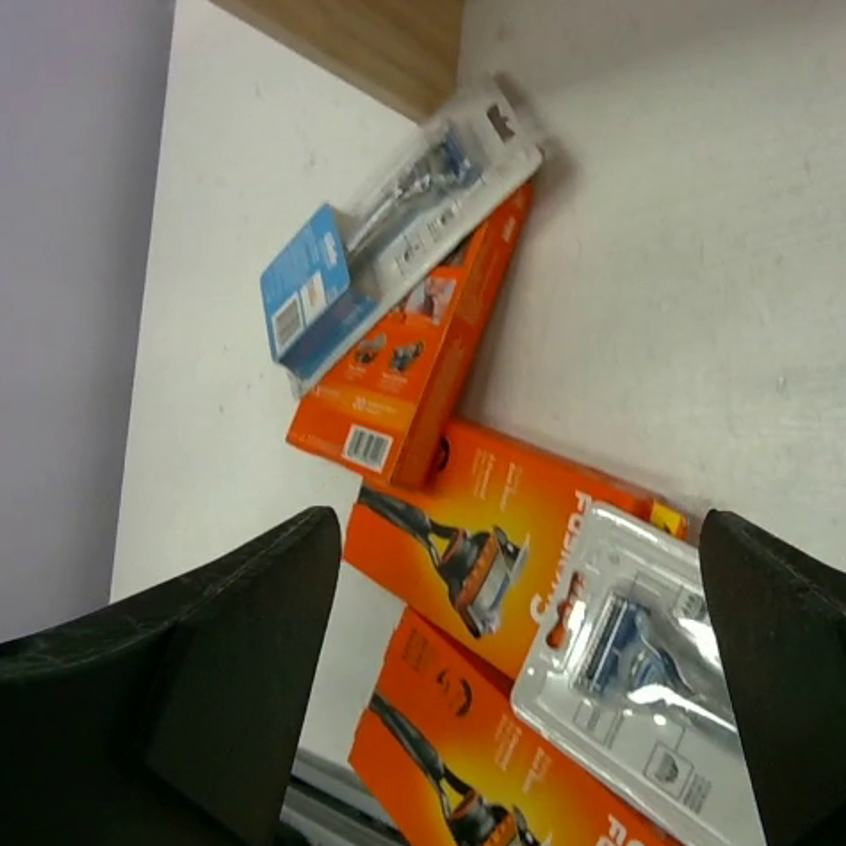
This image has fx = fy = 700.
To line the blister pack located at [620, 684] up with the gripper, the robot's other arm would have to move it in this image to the left.
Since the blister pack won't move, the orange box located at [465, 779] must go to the right in the image to meet it.
